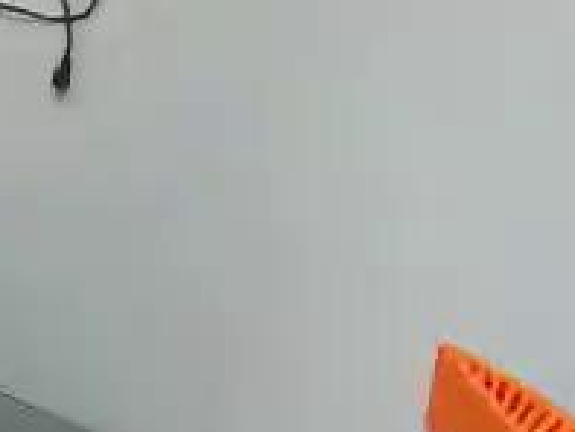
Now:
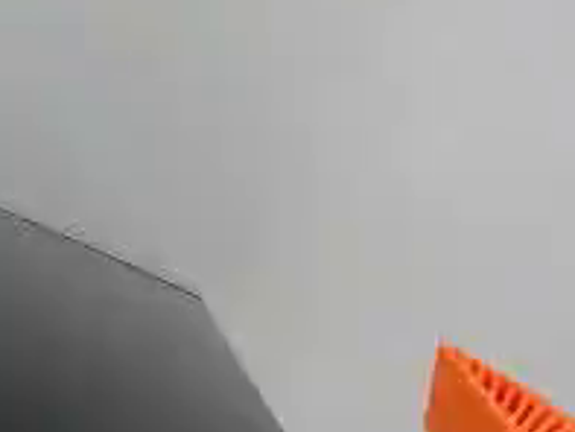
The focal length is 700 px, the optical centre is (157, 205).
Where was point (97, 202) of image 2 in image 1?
[90, 390]
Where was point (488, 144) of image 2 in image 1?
[470, 339]
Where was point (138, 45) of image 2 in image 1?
[135, 238]
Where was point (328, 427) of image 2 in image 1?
out of view
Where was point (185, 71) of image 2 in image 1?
[179, 263]
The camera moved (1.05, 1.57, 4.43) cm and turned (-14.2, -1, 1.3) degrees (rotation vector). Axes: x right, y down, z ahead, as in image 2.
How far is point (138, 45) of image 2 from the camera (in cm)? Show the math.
In image 1: (135, 238)
Lens distortion: small
Corrected for the turn = (135, 238) rotated by (14.2, 1, -1.3) degrees = (146, 63)
Parallax in y = 63 − 45 = 18 px
Pixels from centre = 63 − 205 = -142 px
Depth = (focal length × move down − pixels from centre × move ahead) ÷ parallax = (700 × 1.57 − (-142) × 4.43) ÷ 18 = (1099 − (-629.06)) ÷ 18 = 1728.06 ÷ 18 = 96.0 cm
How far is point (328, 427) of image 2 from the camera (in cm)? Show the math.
In image 1: out of view, so can't triangulate
Depth by eye ≈ 96.6 cm
